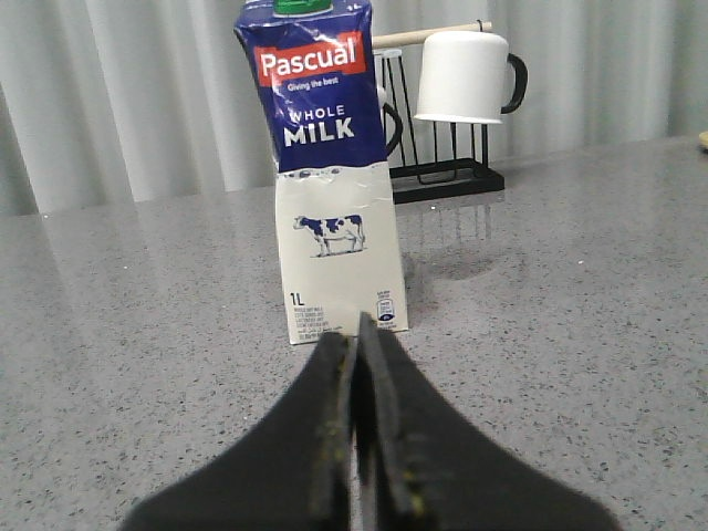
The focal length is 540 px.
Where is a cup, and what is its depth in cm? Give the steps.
Position in the image: (462, 71)
Opposite edges: (469, 122), (476, 33)
Size in pixels = √((476 - 469)² + (122 - 33)²) = 89 px
Physical size ≈ 8.5 cm
Depth = focal length × physical size / size in pixels = 540 × 8.5 / 89 = 51.6 cm
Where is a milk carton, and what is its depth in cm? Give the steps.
Position in the image: (308, 47)
Opposite edges: (276, 171), (385, 158)
Size in pixels = √((385 - 276)² + (171 - 158)²) = 110 px
Physical size ≈ 5.9 cm
Depth = focal length × physical size / size in pixels = 540 × 5.9 / 110 = 29.0 cm
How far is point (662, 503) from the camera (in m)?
0.200
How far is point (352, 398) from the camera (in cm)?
9.8
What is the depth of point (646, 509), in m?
0.199
